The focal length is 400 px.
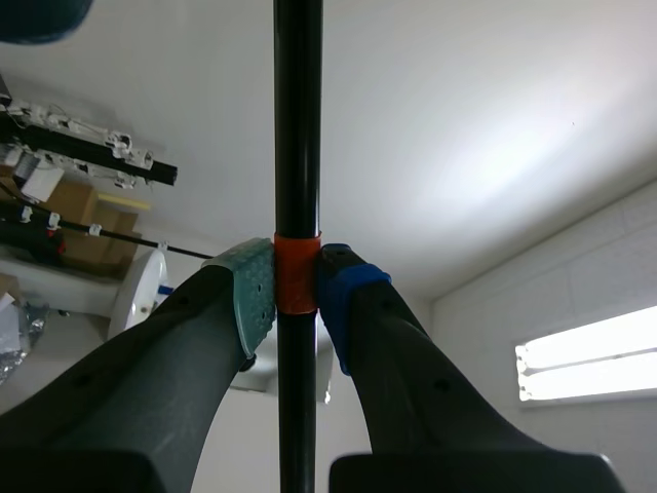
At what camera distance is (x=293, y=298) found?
0.12 meters

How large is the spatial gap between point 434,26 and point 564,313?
4.247 feet

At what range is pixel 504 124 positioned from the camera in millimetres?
1452

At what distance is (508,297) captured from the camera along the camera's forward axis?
2123mm

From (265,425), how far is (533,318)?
1.55m

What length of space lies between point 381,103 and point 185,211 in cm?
123.4

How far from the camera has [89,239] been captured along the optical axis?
2.06m

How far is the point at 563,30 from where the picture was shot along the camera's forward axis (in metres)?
1.14

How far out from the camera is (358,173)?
69.57 inches

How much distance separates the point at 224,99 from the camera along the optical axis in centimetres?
143.1

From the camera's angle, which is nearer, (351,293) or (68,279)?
(351,293)

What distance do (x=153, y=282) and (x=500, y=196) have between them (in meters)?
1.74

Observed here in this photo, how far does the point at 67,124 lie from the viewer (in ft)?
4.84

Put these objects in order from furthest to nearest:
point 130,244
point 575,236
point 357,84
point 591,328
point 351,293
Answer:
point 130,244 → point 575,236 → point 591,328 → point 357,84 → point 351,293

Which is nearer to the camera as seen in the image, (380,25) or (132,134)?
(380,25)

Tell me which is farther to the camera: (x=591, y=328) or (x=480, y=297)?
(x=480, y=297)

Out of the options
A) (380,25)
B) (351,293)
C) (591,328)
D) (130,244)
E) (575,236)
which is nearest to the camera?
(351,293)

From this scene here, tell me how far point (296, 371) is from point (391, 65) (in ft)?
4.37

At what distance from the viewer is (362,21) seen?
117.1 cm

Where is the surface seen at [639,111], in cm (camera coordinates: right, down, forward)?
(100.9, -44.1, 131.5)

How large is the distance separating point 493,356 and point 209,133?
69.02 inches

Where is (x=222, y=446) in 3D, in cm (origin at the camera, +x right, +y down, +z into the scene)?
(-61.2, 109.6, 215.8)

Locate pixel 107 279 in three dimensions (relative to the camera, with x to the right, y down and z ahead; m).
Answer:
(-1.183, 0.185, 2.067)
